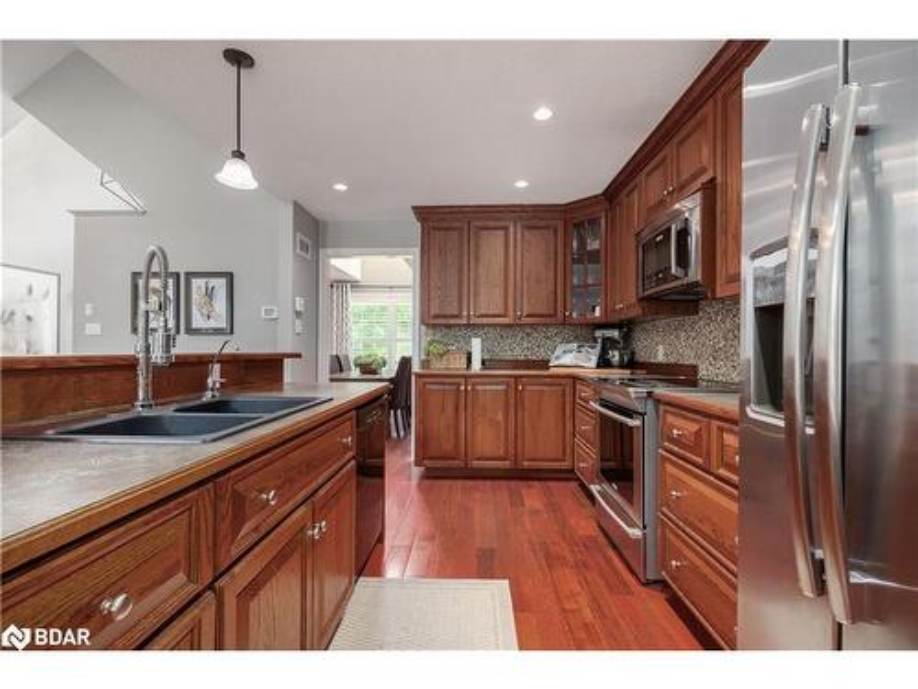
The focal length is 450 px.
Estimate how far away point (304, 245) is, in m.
4.348
